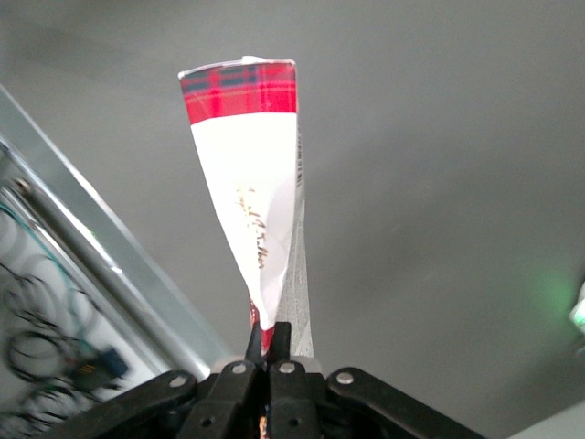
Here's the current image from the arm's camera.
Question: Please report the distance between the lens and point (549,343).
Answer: Roughly 0.683 m.

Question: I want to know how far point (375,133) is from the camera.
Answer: Roughly 0.578 m.

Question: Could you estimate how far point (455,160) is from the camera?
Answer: Roughly 0.590 m.

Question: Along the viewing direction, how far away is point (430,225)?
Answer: Roughly 0.619 m.

